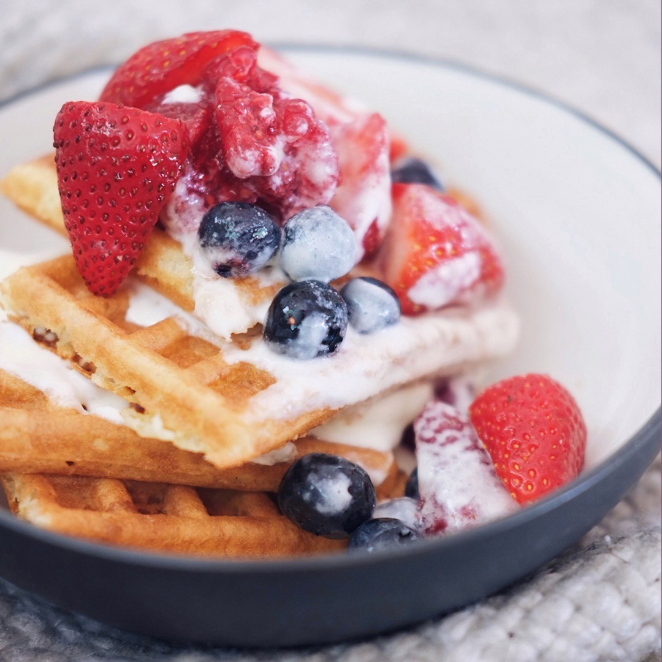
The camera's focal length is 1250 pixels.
<question>Tell me how far into the scene the blueberry at [326, 495] sits, measured from the camera. In mm, please.</question>
<answer>206 millimetres</answer>
<question>camera to the strawberry at [114, 183] distance pls
In mm, please.</question>
<answer>209 millimetres</answer>
<question>Next, the distance between the strawberry at [114, 183] and the blueberry at [326, 495]. In mm, please.</question>
<answer>63 millimetres</answer>
<question>What's the camera's distance to the crushed raspberry at [254, 141] in mm?</question>
<answer>211 millimetres</answer>
